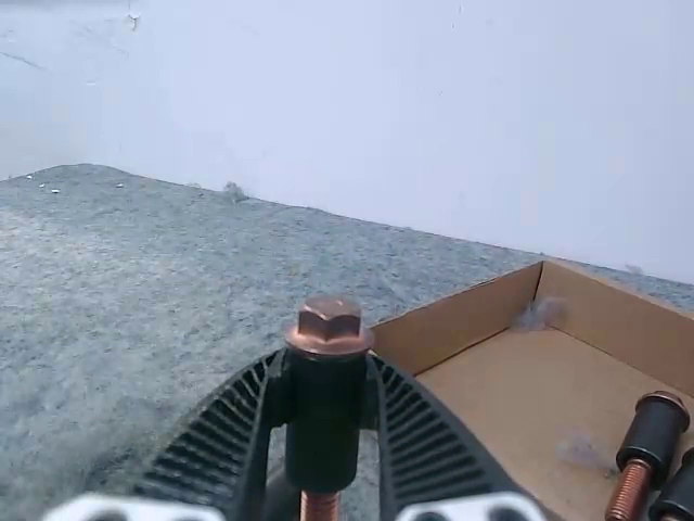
d(the surface at (587, 25), the upright black sleeve seen at (324, 417)) ... 0.384 metres
the surface at (378, 279) distance from lens ... 0.395 metres
the upright black sleeve seen at (324, 417) depth (from camera) ... 0.119 metres
